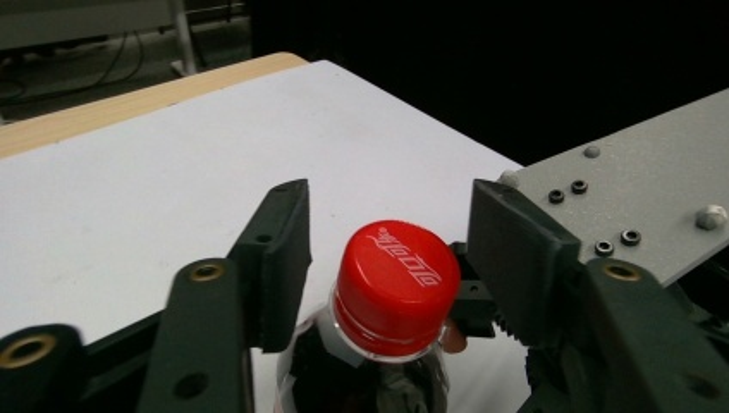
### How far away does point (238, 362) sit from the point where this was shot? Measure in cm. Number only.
5.3

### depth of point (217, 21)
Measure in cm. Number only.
194.8

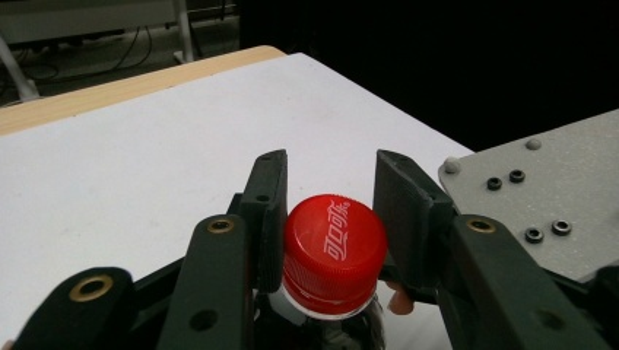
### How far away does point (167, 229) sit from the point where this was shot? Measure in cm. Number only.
29.8

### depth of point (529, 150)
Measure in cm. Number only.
12.1

